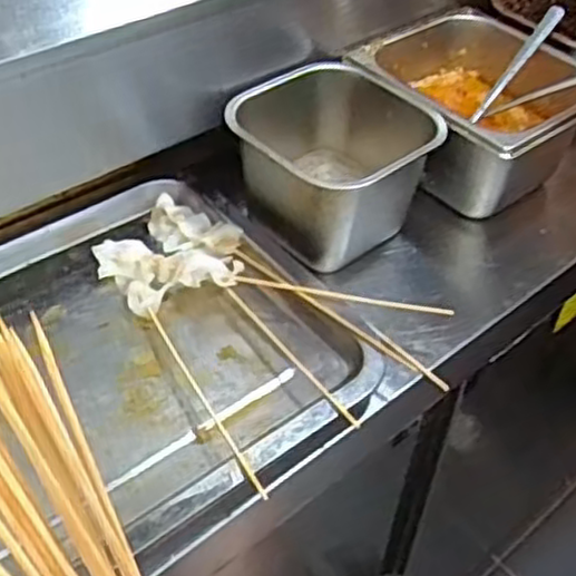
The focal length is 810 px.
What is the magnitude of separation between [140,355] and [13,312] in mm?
91

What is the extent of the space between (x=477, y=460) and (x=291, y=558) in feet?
2.272

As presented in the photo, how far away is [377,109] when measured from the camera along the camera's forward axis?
61.3 cm

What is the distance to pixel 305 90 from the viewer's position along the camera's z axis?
2.033 ft

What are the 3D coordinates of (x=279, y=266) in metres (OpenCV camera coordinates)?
(-0.006, -0.015, 0.573)

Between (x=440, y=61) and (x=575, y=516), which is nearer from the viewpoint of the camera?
(x=440, y=61)

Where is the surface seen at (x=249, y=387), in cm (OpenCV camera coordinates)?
(-2.5, 6.3, 52.0)

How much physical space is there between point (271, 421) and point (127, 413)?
3.47 inches

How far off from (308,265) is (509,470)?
84.2 cm

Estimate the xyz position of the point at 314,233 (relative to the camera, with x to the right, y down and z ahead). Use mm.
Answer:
(19, -39, 570)

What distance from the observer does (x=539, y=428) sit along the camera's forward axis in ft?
4.447

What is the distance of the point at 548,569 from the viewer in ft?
4.007

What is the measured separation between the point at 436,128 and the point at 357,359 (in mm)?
178

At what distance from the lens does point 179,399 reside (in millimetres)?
510

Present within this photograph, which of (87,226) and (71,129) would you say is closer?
(87,226)

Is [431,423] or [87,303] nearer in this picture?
[87,303]

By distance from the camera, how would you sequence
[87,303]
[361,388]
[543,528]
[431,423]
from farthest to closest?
1. [543,528]
2. [431,423]
3. [87,303]
4. [361,388]

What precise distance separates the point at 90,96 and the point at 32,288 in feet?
0.670

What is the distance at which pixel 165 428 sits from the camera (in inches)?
19.60

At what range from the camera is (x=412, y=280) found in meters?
0.615

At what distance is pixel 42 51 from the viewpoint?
47.4cm

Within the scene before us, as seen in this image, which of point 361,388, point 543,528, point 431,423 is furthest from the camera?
point 543,528

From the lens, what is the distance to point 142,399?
510 millimetres
